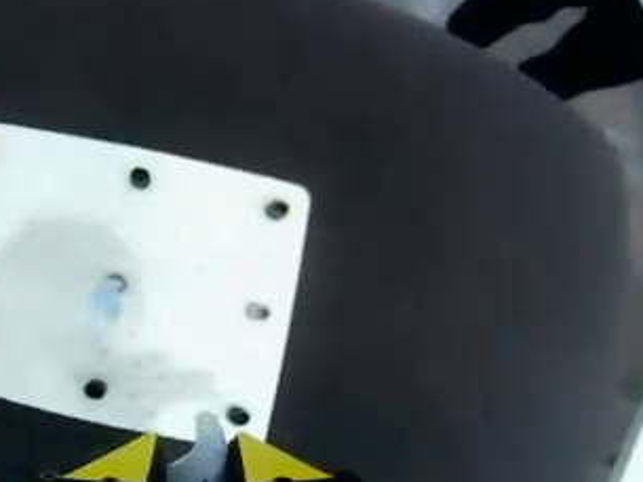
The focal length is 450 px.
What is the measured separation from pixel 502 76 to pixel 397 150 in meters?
0.151

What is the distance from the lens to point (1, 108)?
211 mm

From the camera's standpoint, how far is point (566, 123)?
37.9 cm

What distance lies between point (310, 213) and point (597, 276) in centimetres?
29.1

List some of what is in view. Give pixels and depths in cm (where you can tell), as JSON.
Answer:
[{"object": "small pale earbud", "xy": [199, 476]}, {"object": "pale blue earbud", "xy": [110, 295], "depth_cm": 20.3}]

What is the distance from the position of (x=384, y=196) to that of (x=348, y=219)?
0.103ft

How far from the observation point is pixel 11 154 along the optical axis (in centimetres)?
20.7

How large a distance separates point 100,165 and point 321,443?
20.9 cm

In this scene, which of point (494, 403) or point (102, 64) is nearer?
point (102, 64)

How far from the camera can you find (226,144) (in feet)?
0.846

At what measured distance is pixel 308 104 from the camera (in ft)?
0.924

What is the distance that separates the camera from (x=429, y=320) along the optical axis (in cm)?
28.9

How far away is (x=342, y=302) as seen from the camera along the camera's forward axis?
26.8cm

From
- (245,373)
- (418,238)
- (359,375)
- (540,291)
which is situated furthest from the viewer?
(540,291)

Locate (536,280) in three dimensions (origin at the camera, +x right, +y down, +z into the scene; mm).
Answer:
(176, 28, 331)

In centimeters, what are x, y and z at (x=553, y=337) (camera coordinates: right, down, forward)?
(19.8, 7.3, 33.1)

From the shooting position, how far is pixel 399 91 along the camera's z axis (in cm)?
30.9

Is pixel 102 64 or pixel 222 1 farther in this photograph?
pixel 222 1
